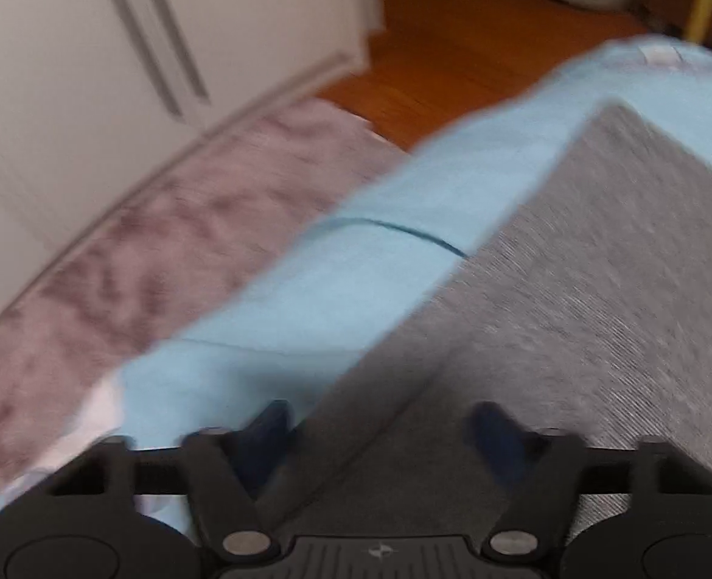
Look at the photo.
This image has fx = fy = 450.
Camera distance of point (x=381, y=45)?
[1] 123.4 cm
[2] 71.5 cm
1
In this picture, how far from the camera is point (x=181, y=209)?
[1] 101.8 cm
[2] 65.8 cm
1
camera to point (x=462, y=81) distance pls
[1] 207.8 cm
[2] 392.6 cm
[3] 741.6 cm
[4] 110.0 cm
4
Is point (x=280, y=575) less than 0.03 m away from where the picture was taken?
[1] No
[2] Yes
1
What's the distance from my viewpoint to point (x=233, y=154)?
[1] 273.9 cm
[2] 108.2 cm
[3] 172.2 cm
2
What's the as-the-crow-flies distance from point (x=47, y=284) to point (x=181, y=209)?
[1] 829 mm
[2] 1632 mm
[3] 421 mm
3
